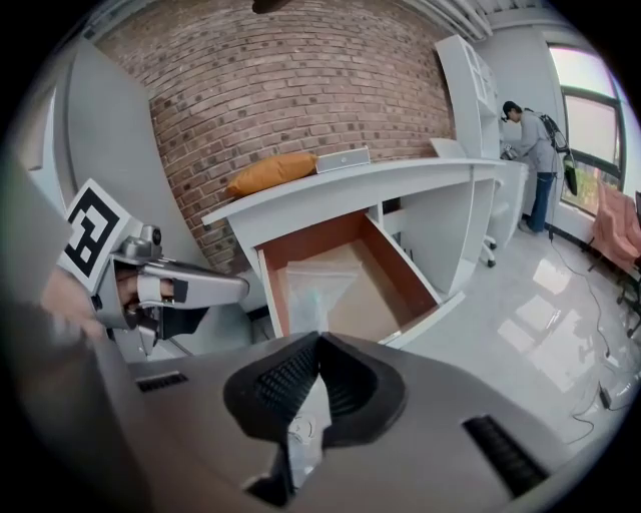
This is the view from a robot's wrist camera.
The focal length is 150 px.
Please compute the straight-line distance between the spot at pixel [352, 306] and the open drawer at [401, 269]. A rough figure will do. 15cm
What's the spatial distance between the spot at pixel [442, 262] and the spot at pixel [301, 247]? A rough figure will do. 79cm
